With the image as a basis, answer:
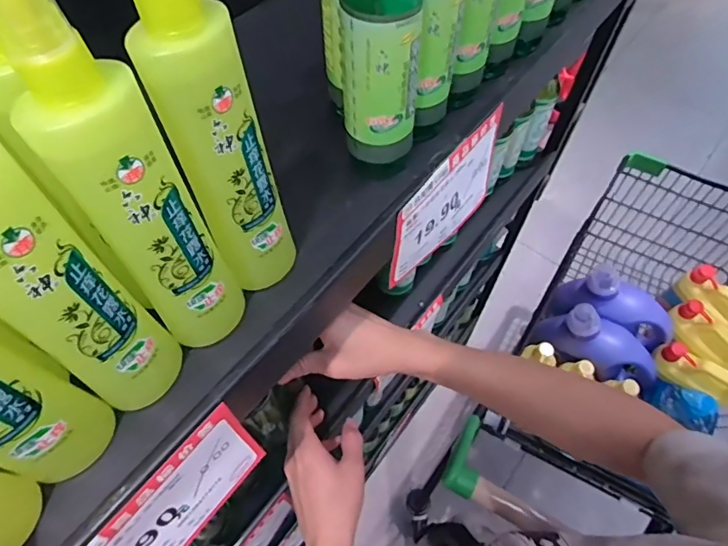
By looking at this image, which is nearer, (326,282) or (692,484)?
(326,282)

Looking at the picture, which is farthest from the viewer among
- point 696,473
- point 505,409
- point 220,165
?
point 505,409

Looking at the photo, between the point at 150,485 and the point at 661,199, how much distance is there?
120.5cm

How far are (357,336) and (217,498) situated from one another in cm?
16.9

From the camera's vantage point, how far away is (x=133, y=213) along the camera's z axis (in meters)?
0.194

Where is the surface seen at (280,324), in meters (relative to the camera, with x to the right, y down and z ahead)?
(-0.048, 0.030, 0.277)

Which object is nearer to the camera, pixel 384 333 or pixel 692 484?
pixel 692 484

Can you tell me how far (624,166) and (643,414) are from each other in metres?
0.828

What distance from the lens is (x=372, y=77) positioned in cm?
29.4

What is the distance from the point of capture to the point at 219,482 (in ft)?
1.028

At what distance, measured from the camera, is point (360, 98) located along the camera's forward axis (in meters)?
0.311

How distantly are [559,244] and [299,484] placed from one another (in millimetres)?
1522

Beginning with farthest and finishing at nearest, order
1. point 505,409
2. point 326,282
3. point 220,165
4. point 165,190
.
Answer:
point 505,409 → point 326,282 → point 220,165 → point 165,190

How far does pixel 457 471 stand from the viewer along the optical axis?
52.9 centimetres

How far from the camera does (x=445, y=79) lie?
13.68 inches

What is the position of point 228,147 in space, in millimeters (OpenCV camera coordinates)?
(-62, -57, 220)

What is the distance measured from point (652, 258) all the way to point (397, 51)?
1.206 metres

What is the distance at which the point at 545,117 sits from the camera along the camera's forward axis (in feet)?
2.287

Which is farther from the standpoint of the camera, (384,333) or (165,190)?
(384,333)

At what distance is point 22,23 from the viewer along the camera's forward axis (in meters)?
0.139

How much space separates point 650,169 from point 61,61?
1162 mm

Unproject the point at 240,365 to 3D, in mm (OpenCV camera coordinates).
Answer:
(-67, 50, 263)

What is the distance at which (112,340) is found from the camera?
0.224 m
